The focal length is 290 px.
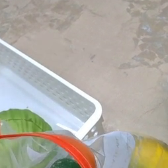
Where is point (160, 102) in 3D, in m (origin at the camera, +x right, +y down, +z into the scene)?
(0.112, 0.027, 0.415)

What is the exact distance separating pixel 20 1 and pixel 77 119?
352 millimetres

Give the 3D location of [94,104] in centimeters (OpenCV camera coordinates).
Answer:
(1.3, 2.4, 34.3)

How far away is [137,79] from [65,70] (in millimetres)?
128

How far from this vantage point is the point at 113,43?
50.9cm

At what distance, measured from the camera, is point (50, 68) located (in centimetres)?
51.3

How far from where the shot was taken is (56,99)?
1.499 ft

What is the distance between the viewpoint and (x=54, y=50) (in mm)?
536

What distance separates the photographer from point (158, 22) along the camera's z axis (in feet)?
1.677

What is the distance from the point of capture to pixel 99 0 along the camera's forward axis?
587mm

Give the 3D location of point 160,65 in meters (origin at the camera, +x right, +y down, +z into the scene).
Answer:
(0.122, -0.029, 0.453)

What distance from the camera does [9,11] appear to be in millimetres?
645

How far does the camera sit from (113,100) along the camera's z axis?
1.440 feet

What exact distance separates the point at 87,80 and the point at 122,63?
0.213 ft

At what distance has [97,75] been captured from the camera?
47.6 centimetres
